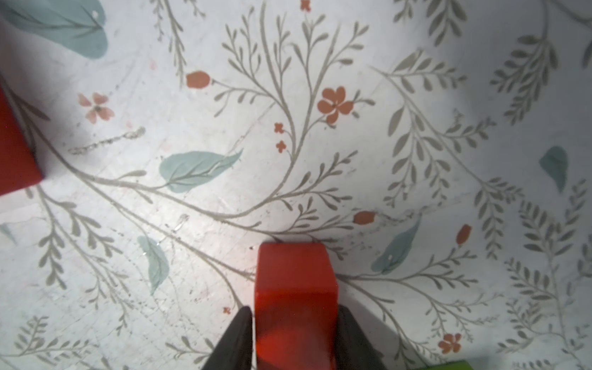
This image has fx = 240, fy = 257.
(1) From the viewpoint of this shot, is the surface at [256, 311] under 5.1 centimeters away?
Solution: no
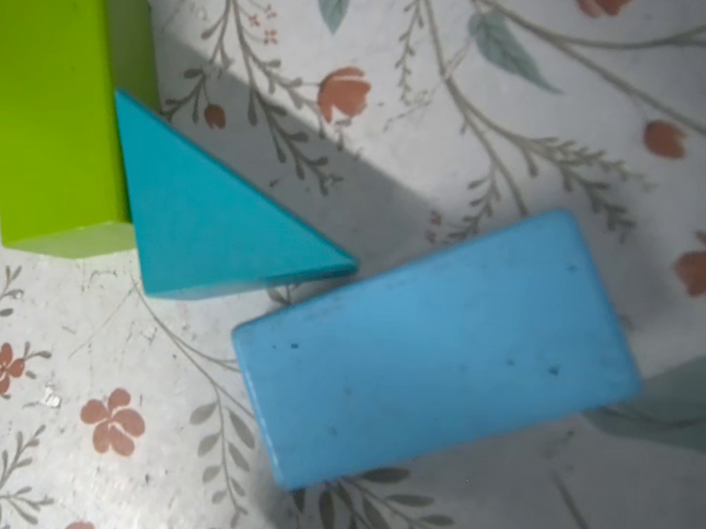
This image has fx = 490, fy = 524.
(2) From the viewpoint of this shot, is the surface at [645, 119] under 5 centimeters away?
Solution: no
